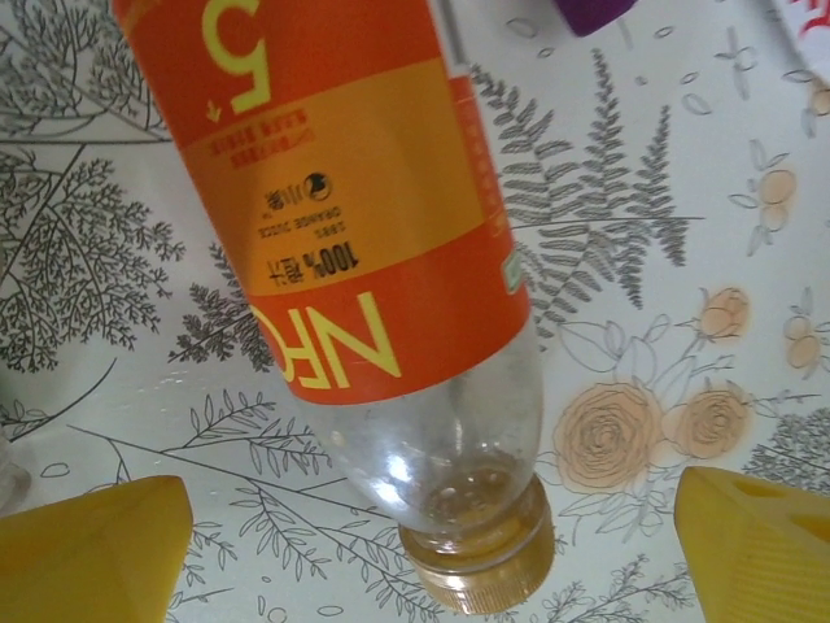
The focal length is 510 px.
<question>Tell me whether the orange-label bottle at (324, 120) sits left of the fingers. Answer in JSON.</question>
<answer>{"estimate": true}</answer>
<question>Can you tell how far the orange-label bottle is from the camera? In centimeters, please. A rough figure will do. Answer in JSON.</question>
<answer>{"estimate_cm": 8}</answer>
